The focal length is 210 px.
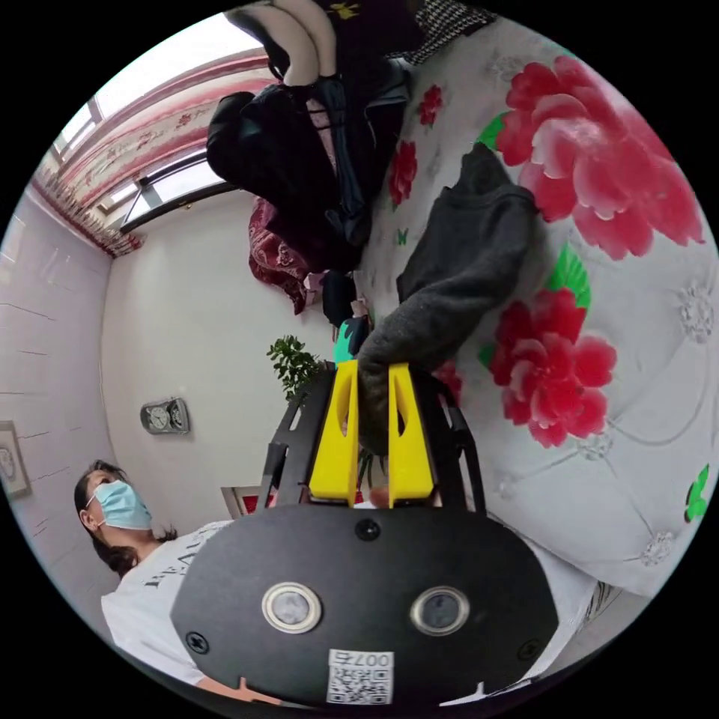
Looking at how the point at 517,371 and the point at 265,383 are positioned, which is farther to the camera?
the point at 265,383

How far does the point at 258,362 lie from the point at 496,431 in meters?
1.460

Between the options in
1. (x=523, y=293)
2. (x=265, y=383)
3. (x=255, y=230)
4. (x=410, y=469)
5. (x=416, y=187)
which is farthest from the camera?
(x=265, y=383)

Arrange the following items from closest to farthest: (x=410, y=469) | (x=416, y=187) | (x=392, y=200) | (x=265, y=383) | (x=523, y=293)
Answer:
(x=410, y=469)
(x=523, y=293)
(x=416, y=187)
(x=392, y=200)
(x=265, y=383)

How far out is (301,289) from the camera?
1.286 meters

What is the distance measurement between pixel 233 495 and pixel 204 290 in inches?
63.83

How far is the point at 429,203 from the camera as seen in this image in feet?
0.805

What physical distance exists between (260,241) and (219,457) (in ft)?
5.008

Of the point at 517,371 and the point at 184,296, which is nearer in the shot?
the point at 517,371

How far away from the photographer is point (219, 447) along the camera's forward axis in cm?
129.9

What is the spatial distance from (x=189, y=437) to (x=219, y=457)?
0.291 metres

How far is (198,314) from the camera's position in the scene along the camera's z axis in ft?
4.165

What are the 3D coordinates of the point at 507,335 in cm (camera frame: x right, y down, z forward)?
(12.9, -2.8, 15.8)

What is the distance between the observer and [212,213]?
4.061ft

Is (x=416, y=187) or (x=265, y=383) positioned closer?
(x=416, y=187)

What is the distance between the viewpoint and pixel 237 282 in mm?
1323

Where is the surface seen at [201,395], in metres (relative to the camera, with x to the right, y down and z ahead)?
(-1.181, 0.210, 1.277)

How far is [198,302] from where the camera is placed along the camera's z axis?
1.267 m

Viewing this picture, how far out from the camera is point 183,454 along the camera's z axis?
4.029 feet

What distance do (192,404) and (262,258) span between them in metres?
1.164

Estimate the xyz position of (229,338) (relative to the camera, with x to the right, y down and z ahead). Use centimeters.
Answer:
(-94.0, -20.2, 132.2)

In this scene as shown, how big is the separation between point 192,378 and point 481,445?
1.745m

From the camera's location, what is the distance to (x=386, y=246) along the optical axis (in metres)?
0.441
